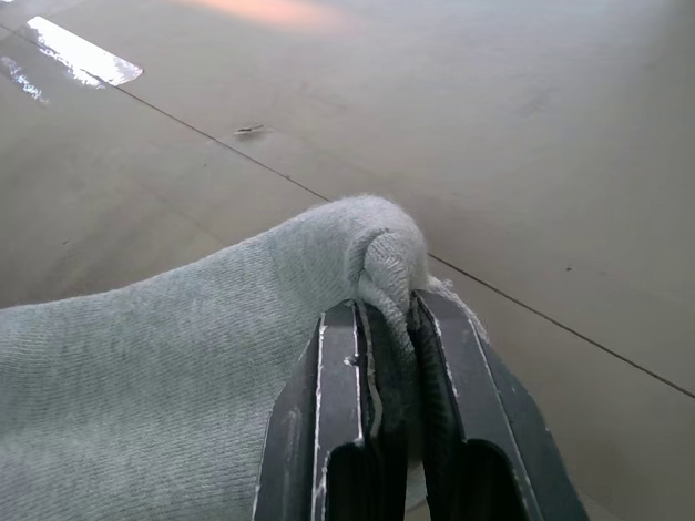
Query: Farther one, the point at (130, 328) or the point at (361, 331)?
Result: point at (130, 328)
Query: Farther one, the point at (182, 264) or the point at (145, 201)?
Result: point at (145, 201)
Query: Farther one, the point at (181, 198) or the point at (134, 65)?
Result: point at (134, 65)
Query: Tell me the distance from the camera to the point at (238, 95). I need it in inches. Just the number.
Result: 8.5
